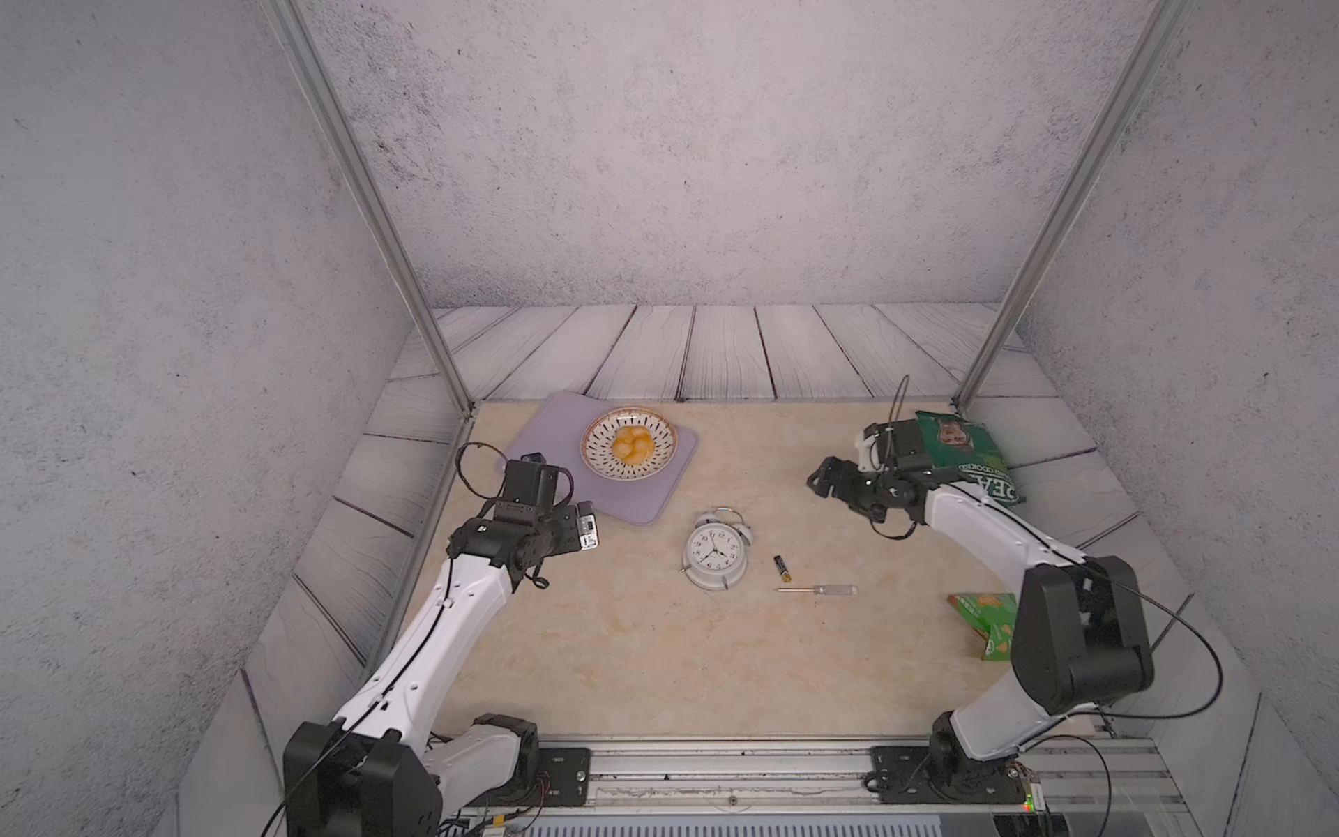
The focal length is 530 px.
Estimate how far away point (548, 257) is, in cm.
100.0
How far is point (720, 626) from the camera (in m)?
0.90
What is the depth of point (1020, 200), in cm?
92.0
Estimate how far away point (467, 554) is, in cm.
54.0
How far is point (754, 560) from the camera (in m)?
0.97
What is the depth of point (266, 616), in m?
0.68
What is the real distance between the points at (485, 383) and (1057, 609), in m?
1.14
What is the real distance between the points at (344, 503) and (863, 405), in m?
1.06
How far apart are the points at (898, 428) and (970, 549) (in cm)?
20.0
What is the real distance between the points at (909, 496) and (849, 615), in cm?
32.3
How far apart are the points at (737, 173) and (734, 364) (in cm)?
41.1
